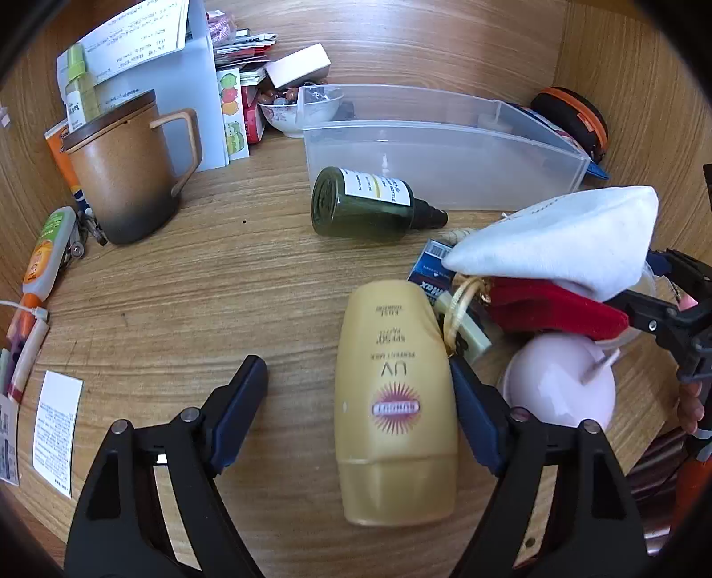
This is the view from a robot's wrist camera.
(1) A hand reaching in from which edge of the photo is more likely to knock the white cloth bag at (x=560, y=235), left or right?
Solution: Right.
(2) If the only one of the yellow sunscreen bottle at (x=395, y=400) and the dark green bottle at (x=365, y=207) left unmoved is the one nearest the lens, is the yellow sunscreen bottle at (x=395, y=400) left unmoved?
Solution: Yes.
(3) Suppose the robot is aiming for the yellow sunscreen bottle at (x=395, y=400) but is positioned above the red pouch by mistake. To fix this, should it move left or right?
Solution: Left.
(4) Measuring in pixels up from the bottom edge of the photo, is the dark green bottle at (x=365, y=207) at a lesser height than the red pouch?
Solution: No.
(5) If the yellow sunscreen bottle at (x=395, y=400) were slid straight toward the red pouch, would it move right or left across the image?
Solution: Right.
